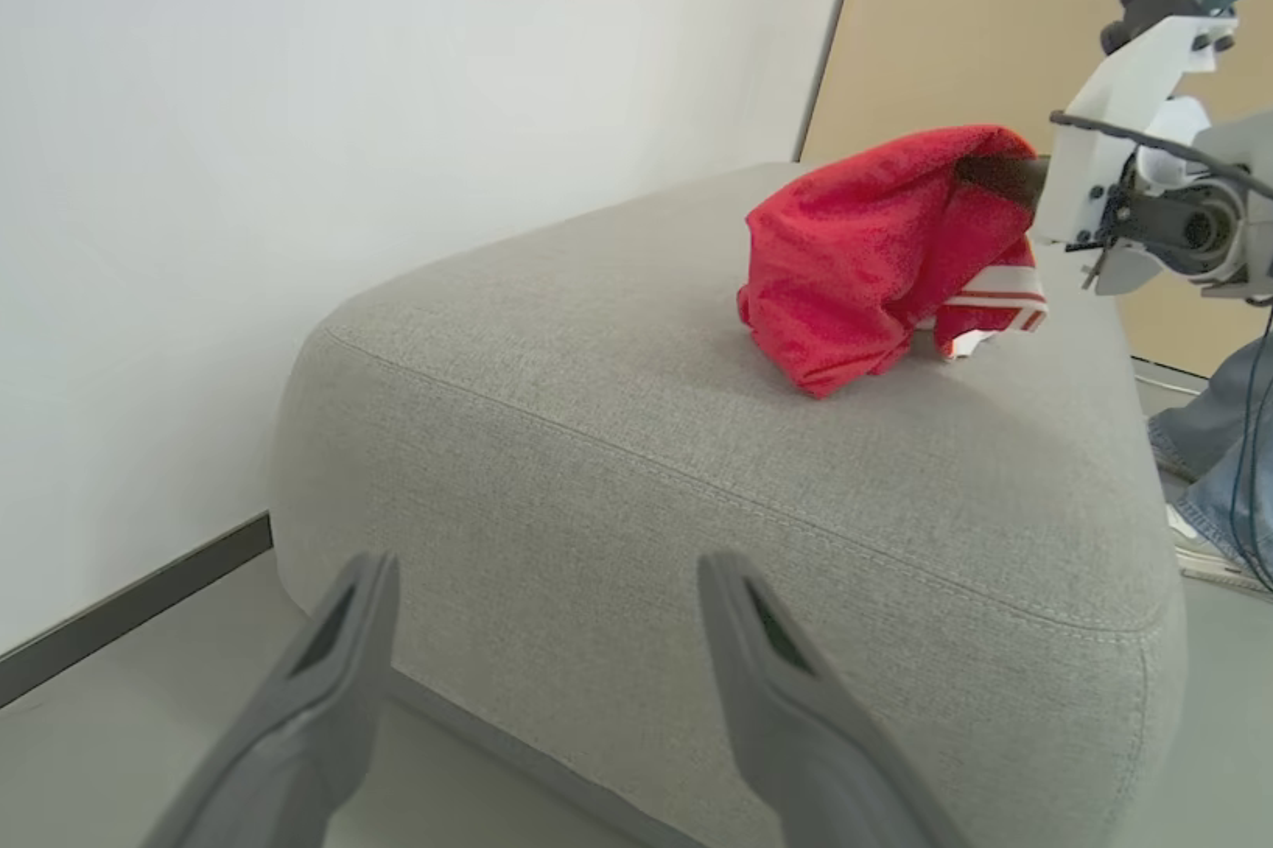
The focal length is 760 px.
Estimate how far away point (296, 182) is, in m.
0.669
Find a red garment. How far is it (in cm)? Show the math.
Position in the image: (862, 254)
Edges: (865, 151), (918, 327)
Size in pixels = √((918 − 865)² + (327 − 151)²) = 184 px
Physical size ≈ 10.6 cm
Distance from the camera = focal length × physical size / size in pixels = 760 × 10.6 / 184 = 43.8 cm
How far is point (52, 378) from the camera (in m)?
0.555
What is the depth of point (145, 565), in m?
0.699
